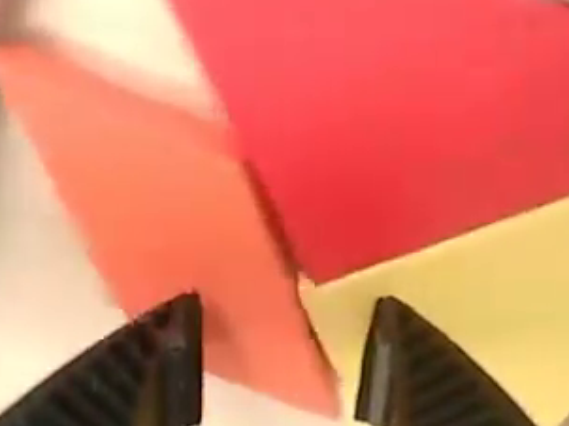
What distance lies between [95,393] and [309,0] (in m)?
0.054

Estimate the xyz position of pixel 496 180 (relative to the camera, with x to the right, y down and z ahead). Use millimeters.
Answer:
(29, -4, 115)

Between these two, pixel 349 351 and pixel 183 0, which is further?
pixel 349 351

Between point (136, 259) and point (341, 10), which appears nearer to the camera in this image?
point (341, 10)

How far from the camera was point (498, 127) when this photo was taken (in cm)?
11.1

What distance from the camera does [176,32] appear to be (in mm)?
111

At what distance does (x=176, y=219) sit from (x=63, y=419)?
0.034 m

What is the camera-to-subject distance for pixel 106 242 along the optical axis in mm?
123

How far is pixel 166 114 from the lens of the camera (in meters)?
0.114

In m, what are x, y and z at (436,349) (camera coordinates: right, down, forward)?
(0.020, 0.018, 0.112)

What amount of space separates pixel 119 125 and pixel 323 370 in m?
0.052

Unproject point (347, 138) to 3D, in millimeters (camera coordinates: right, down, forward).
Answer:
(8, -10, 112)

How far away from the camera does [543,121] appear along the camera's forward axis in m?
0.110

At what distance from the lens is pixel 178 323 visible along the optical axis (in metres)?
0.114

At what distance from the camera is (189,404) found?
11.4 cm

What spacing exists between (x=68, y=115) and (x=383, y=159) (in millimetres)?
42

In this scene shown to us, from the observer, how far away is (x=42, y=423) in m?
0.096

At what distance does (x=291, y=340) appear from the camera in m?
0.131

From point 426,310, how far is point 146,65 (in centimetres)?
5.4

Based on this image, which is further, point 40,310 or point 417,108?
point 40,310

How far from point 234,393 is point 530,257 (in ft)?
0.177
